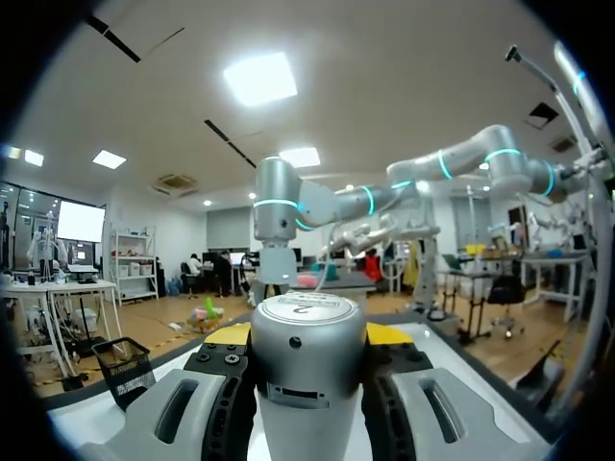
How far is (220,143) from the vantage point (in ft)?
8.331

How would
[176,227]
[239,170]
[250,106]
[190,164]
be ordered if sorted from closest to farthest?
[250,106]
[190,164]
[239,170]
[176,227]

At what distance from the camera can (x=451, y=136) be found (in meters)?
2.308

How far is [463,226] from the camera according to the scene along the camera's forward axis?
4328 millimetres

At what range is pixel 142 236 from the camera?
352.2 cm

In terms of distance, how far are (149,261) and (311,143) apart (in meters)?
4.491

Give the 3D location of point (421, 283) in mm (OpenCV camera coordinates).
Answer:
(1161, 492, 1913)

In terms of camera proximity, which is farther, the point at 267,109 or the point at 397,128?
the point at 397,128

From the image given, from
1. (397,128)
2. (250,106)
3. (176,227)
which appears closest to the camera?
(250,106)

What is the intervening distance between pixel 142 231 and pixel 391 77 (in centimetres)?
553.2

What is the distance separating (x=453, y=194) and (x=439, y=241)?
1.340m

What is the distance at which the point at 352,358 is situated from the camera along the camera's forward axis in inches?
3.14

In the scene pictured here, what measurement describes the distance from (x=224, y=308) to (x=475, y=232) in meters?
5.630

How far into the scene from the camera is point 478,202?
387.3 centimetres

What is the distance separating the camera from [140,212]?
11.735ft

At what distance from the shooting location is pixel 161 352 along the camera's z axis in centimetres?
141.2

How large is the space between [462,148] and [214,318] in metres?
2.864

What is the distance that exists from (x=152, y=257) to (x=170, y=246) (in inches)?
32.82

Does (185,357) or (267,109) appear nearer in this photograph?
(185,357)

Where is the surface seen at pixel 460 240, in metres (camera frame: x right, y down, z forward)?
(3.986, 0.078, 4.425)

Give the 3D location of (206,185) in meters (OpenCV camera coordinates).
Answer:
(-2.369, -1.158, 4.006)

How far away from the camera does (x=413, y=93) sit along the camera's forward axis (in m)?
1.631

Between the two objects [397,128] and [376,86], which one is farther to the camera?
[397,128]
